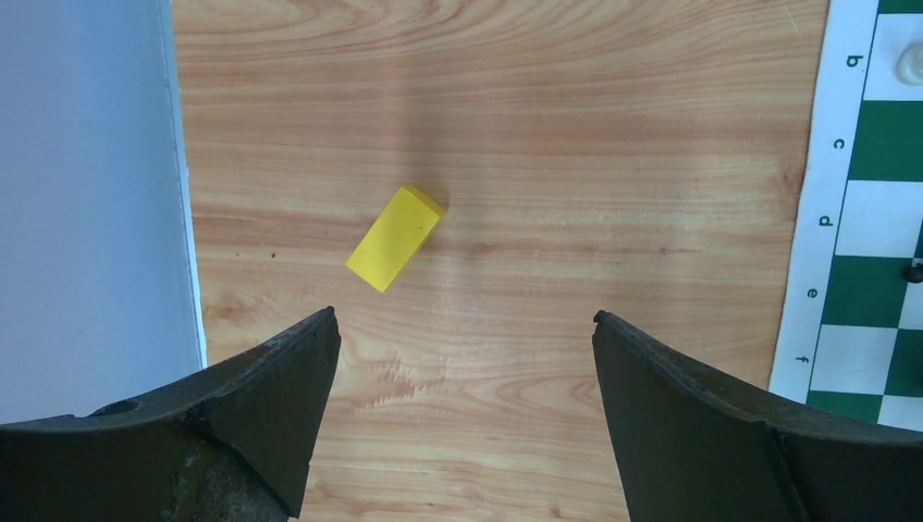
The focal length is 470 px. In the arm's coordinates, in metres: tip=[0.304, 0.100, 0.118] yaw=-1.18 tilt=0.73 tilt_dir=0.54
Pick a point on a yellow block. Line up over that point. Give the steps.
Yellow block: pixel (405, 223)
Where the gripper would land: (491, 264)
Error right in the picture ≈ -0.040 m
Error up in the picture ≈ 0.023 m
Picture right, in the arm's axes = (cos(yaw), sin(yaw)) = (cos(-1.18), sin(-1.18)) = (0.381, -0.925)
Picture up, in the arm's axes = (-sin(yaw), cos(yaw)) = (0.925, 0.381)
Move = error right · picture right + error up · picture up = -0.040 · (0.381, -0.925) + 0.023 · (0.925, 0.381) = (0.006, 0.046) m
New position = tip + move = (0.304, 0.100) + (0.006, 0.046) = (0.310, 0.146) m
Length of the move = √(0.006² + 0.046²) = 0.046 m
Lined up before moving (within 0.02 m)? 0.046 ≥ 0.02, so no
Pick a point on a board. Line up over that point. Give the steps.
Board: pixel (847, 367)
Where the gripper would land: (491, 264)
Error right in the picture ≈ 0.188 m
Error up in the picture ≈ -0.048 m
Picture right, in the arm's axes = (cos(yaw), sin(yaw)) = (cos(-1.18), sin(-1.18)) = (0.381, -0.925)
Picture up, in the arm's axes = (-sin(yaw), cos(yaw)) = (0.925, 0.381)
Move = error right · picture right + error up · picture up = 0.188 · (0.381, -0.925) + (-0.048) · (0.925, 0.381) = (0.027, -0.192) m
New position = tip + move = (0.304, 0.100) + (0.027, -0.192) = (0.331, -0.092) m
Length of the move = √(0.027² + (-0.192)²) = 0.194 m
Lined up before moving (within 0.02 m)? 0.194 ≥ 0.02, so no
